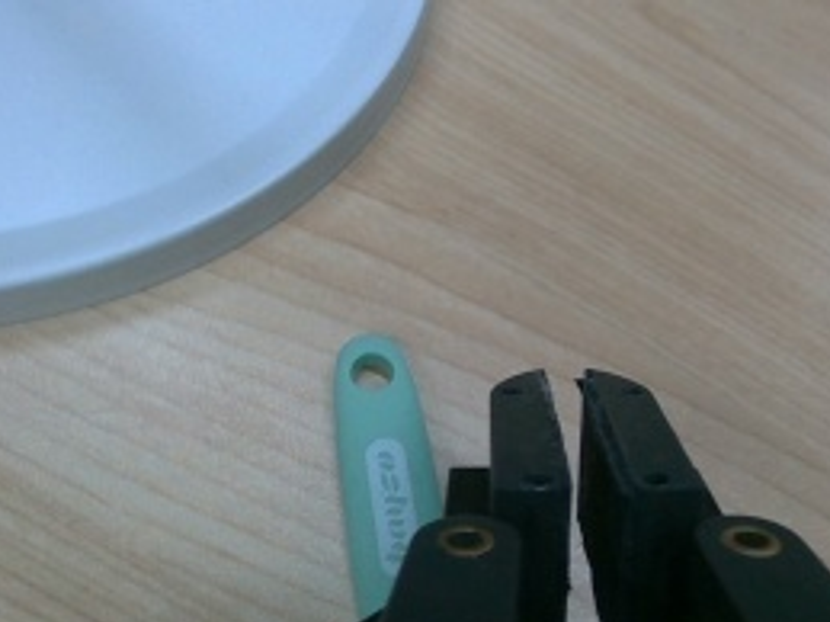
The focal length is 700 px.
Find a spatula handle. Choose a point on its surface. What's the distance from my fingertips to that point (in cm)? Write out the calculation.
Where the fingertips would meet: at (559, 437), depth ~ 11.2 cm
Spatula handle: at (382, 466), depth ~ 12.5 cm
Ahead = object depth - fingertip depth = 12.5 - 11.2 = 1.3 cm
Right of the fingertips ~ -3.1 cm
Down from the fingertips ~ 0.6 cm
Distance = sqrt(ahead**2 + right**2 + down**2) = sqrt(1.3**2 + (-3.1)**2 + 0.6**2) = 3.4 cm
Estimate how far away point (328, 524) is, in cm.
12.7
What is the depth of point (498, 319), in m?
0.146
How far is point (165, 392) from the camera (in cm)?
13.0
